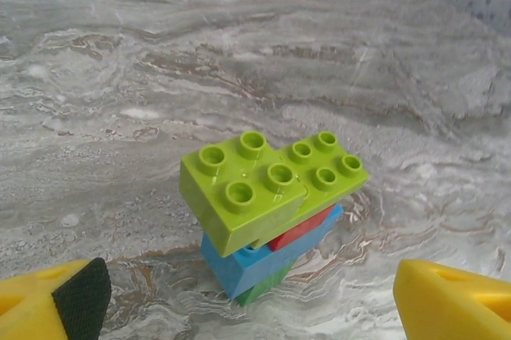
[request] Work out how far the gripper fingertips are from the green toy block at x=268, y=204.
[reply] Around 2 cm.
